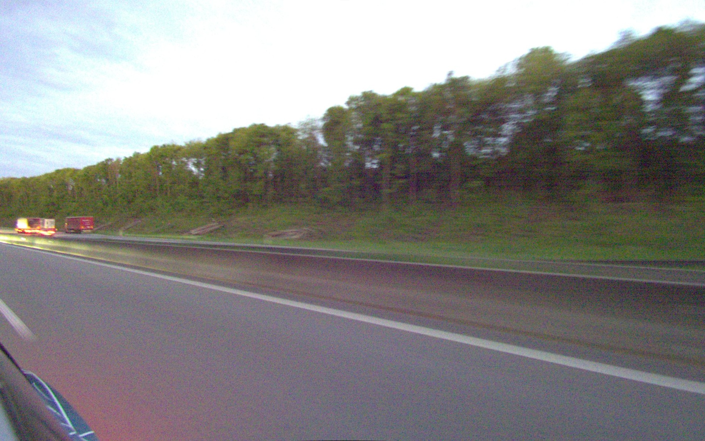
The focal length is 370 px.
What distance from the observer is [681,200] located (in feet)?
142

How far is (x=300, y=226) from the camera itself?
73.7 m

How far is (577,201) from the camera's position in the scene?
50300 mm

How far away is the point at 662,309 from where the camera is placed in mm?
4032

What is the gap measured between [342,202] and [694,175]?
54021mm

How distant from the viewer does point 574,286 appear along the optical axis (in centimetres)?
458

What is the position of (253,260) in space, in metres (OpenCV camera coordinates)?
(-2.32, 0.98, 9.12)

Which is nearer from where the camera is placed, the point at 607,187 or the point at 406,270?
the point at 406,270

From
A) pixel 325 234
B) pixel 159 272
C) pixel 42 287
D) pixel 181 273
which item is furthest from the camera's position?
pixel 325 234

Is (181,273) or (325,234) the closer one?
(181,273)

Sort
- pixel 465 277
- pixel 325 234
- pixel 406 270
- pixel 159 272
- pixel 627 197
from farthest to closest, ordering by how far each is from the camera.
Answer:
pixel 325 234
pixel 627 197
pixel 159 272
pixel 406 270
pixel 465 277

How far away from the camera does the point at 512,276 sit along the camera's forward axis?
5.13 m

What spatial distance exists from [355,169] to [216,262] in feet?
207

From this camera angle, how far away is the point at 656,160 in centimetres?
4992

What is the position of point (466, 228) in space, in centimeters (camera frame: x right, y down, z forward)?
(1692, 130, 5166)

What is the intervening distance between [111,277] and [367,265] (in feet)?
28.5

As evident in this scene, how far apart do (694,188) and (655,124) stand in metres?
11.0

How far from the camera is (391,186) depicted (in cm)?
7512

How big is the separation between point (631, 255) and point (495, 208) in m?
34.9

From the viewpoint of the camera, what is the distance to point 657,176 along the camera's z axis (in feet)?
151

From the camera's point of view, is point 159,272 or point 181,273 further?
point 159,272

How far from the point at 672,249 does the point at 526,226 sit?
26.8 m

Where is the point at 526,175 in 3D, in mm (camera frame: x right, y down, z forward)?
(29744, -7111, 60603)
